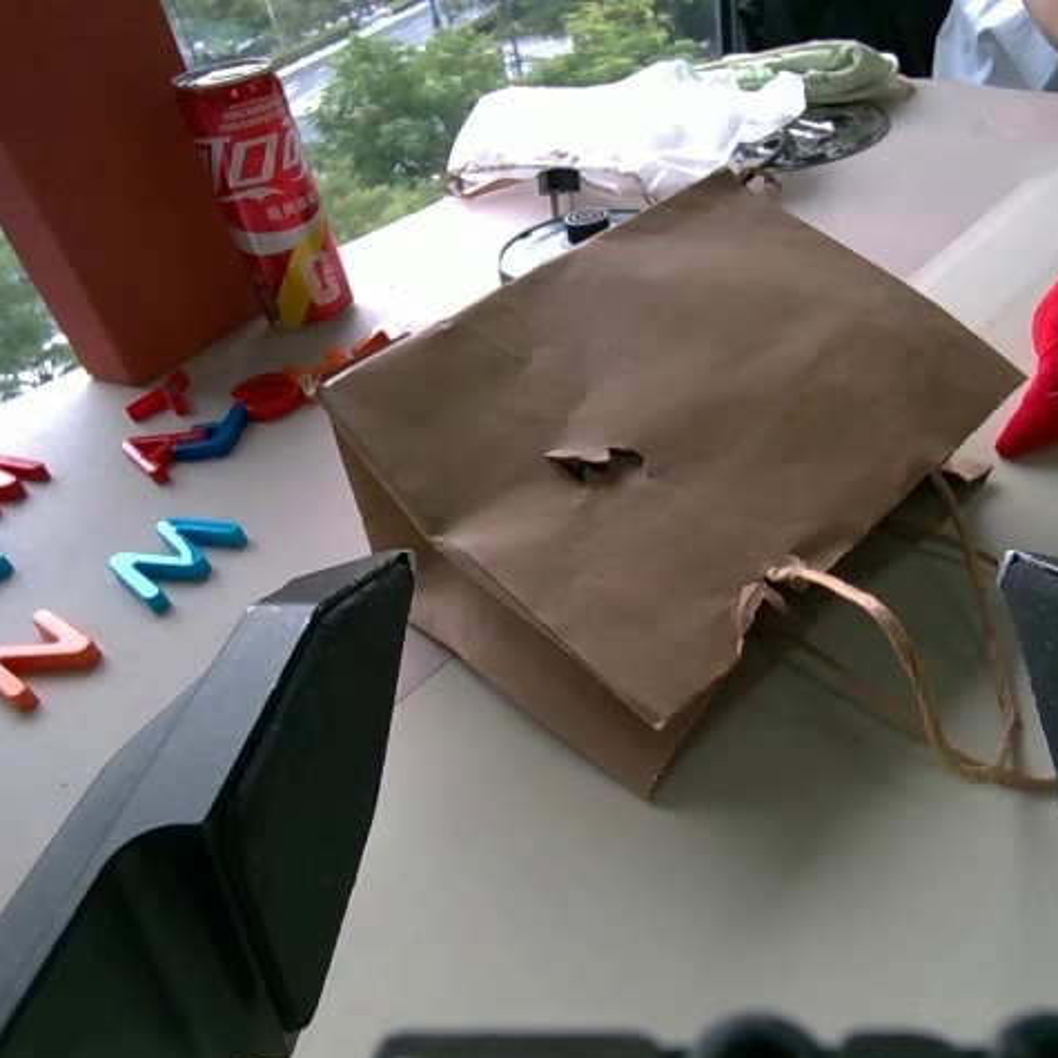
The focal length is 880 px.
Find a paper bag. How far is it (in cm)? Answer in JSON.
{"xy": [687, 410], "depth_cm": 28.1}
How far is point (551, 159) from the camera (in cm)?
63.3
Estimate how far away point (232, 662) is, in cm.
7.3
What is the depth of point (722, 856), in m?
0.249
